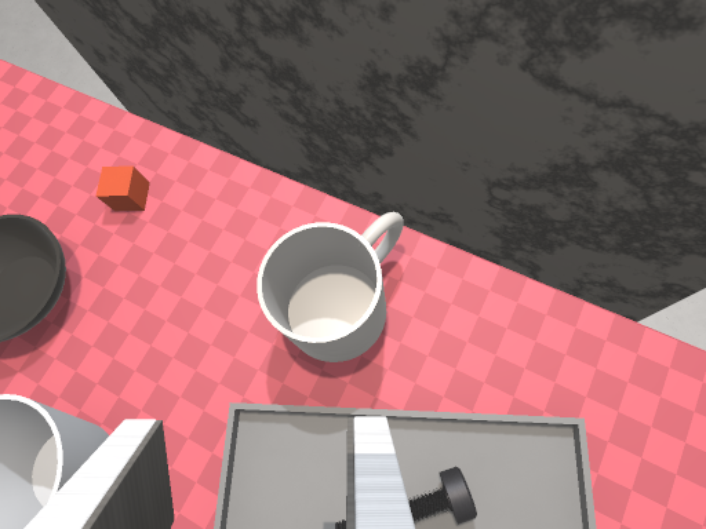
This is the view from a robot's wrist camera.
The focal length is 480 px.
Measured left/right from the fingertips, the cube at pixel column 123, row 188 sits 17 centimetres to the left.
The Euclidean distance from the gripper fingertips to the cup at pixel column 39, row 455 is 34 centimetres.
Getting the TCP in line with the bolt at pixel column 441, row 499 takes 7 centimetres to the right and 15 centimetres down.
Per the wrist feed, pointing the jaws at the cube at pixel column 123, row 188 needs a move up.
To reach the bowl at pixel column 28, row 273, the hand has to go left.
Aligning the claw with the spot at column 691, row 185 in the tool frame takes 29 centimetres to the right and 2 centimetres up.
Right now, the mug at pixel column 328, row 287 is 28 centimetres from the gripper tips.
The bolt at pixel column 441, row 499 appears at a camera distance of 29 centimetres.
